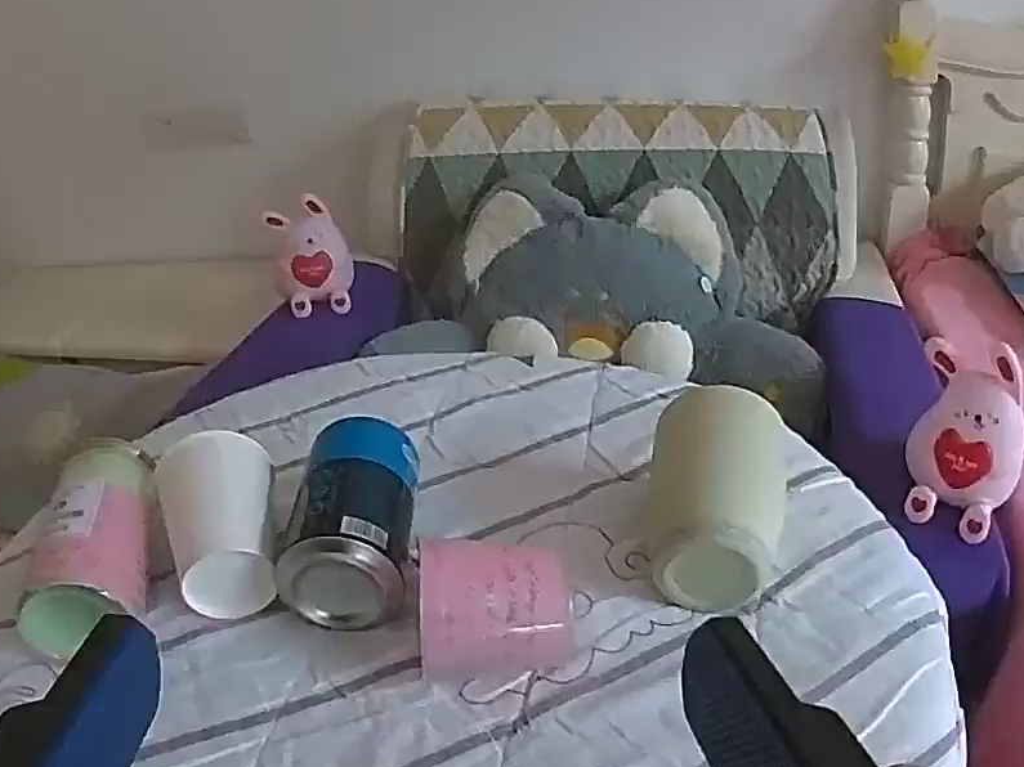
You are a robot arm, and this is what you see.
The blue can seen at <352, 523> has a width of 59 millimeters.
Measured across, the pink cup seen at <495, 604> comes to 65 millimeters.
